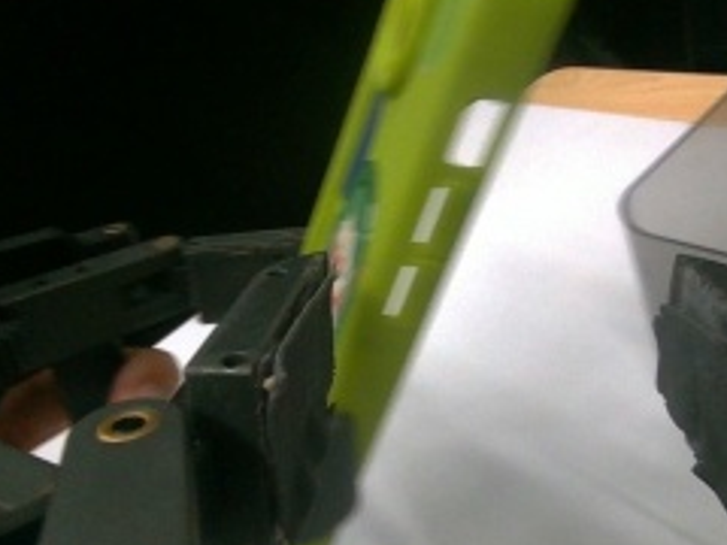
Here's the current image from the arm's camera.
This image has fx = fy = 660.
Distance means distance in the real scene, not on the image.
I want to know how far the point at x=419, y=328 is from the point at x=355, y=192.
4.1 centimetres
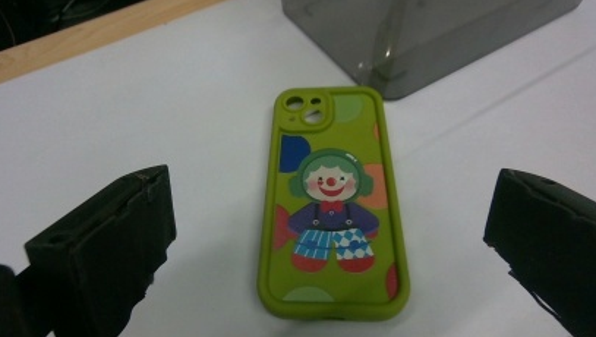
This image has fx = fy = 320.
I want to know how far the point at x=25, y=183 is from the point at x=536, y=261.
28.4 centimetres
